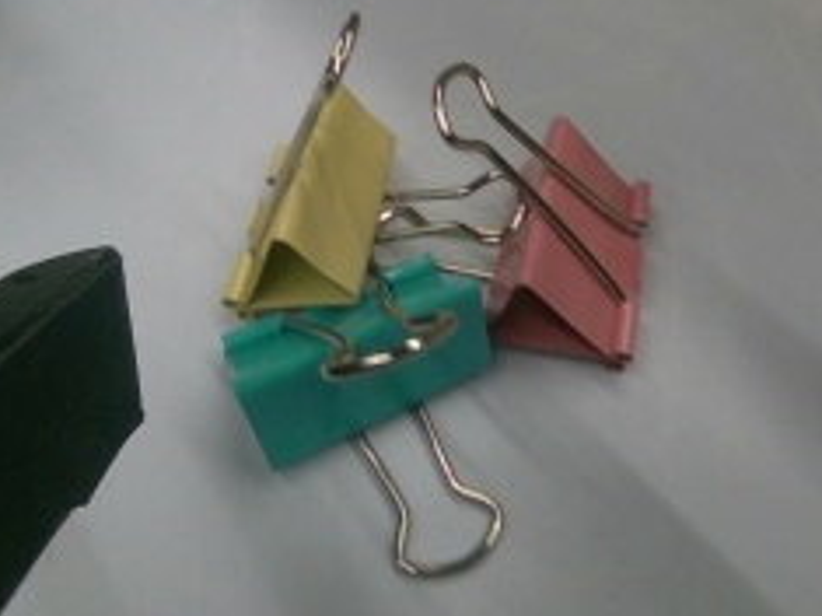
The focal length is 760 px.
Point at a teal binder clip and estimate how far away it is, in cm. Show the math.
Pixel: (337, 365)
Endpoints: (345, 309), (448, 573)
Size in pixels = √((448 - 345)² + (573 - 309)²) = 283 px
True size ≈ 4.4 cm
Distance from the camera = focal length · true size / size in pixels = 760 · 4.4 / 283 = 11.8 cm
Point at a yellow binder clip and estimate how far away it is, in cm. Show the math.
Pixel: (302, 260)
Endpoints: (281, 156), (382, 196)
Size in pixels = √((382 - 281)² + (196 - 156)²) = 109 px
True size ≈ 2.0 cm
Distance from the camera = focal length · true size / size in pixels = 760 · 2.0 / 109 = 13.9 cm
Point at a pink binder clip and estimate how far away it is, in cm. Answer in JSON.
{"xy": [571, 260], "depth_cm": 13.3}
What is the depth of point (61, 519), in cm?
7.2
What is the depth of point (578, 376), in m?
0.137
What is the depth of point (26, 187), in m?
0.172
